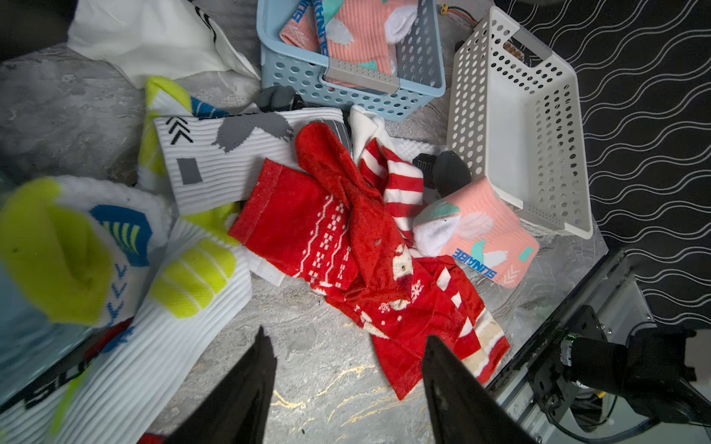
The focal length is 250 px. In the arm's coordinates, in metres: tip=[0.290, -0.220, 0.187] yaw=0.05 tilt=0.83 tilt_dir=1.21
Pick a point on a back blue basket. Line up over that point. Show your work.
Back blue basket: pixel (294, 67)
Spot straight below the gripper: (280, 310)
Error right in the picture ≈ -0.011 m, after correcting for the viewing angle (in raw pixels, the point is right of the landing spot)
Error up in the picture ≈ 0.221 m
Picture right, in the arm's axes = (cos(yaw), sin(yaw)) = (cos(0.05), sin(0.05)) = (0.999, 0.050)
Picture up, in the arm's axes = (-sin(yaw), cos(yaw)) = (-0.050, 0.999)
Move = error right * picture right + error up * picture up = -0.011 * (0.999, 0.050) + 0.221 * (-0.050, 0.999) = (-0.022, 0.220) m
New position = tip + move = (0.290, -0.220) + (-0.022, 0.220) = (0.268, 0.000) m
Length of the move = sqrt((-0.022)^2 + 0.220^2) = 0.221 m
Lined up to begin with (within 0.02 m)? 0.221 >= 0.02, so no
